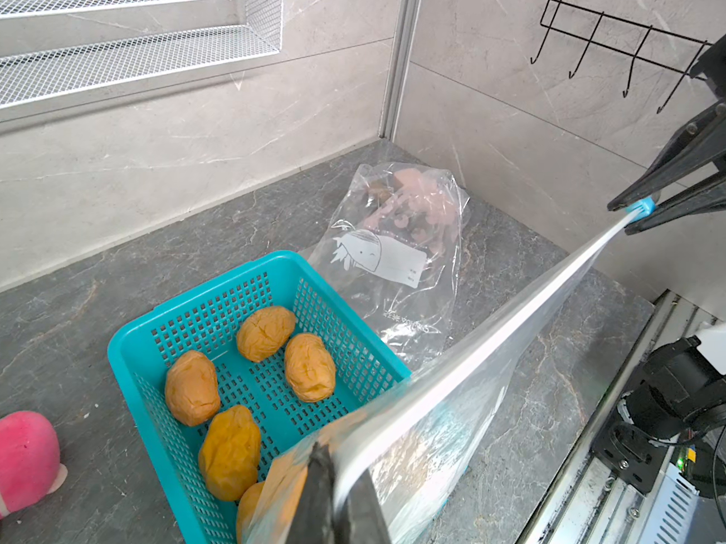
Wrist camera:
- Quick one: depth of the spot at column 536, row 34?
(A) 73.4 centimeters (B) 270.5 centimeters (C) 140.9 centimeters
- A
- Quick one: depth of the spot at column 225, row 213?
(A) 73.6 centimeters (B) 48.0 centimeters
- A
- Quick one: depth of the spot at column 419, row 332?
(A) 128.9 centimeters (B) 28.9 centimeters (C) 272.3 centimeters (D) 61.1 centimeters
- D
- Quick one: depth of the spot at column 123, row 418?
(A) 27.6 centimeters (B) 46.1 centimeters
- B
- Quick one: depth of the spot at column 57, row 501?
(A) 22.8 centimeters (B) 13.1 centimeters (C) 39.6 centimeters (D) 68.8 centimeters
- C
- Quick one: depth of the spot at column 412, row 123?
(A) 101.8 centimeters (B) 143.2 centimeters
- A
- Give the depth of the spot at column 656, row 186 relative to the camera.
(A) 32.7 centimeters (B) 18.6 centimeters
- B
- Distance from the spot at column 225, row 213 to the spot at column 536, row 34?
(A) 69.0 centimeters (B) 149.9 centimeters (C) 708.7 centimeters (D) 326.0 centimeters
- A
